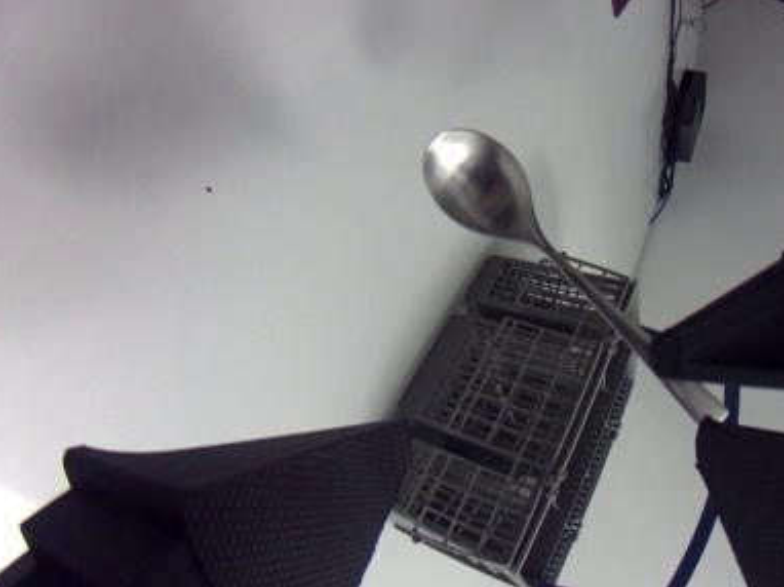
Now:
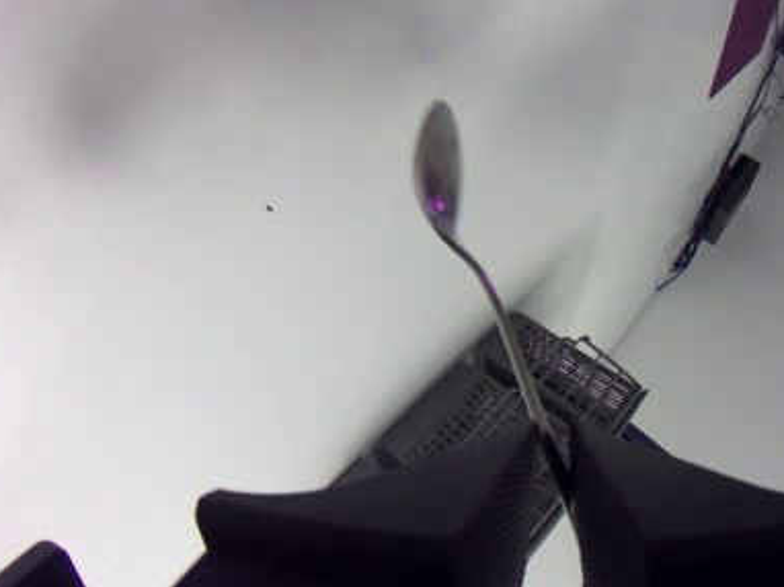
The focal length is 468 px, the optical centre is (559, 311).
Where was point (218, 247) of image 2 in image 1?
[178, 231]
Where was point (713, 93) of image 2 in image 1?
[617, 11]
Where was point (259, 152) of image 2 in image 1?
[191, 145]
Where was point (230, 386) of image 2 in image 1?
[225, 366]
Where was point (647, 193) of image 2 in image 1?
[590, 122]
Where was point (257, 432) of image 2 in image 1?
[266, 412]
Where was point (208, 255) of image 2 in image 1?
[171, 240]
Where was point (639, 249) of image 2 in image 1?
[608, 180]
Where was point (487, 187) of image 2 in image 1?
[409, 137]
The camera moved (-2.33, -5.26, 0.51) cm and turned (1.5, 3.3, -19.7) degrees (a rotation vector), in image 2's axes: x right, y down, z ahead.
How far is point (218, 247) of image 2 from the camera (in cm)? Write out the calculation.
Same point in image 1: (178, 231)
Lens distortion: too large to triangulate
Estimated depth ≈ 11.5 cm
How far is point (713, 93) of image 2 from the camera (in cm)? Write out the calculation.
Same point in image 1: (617, 11)
Lens distortion: too large to triangulate
Estimated depth ≈ 51.3 cm
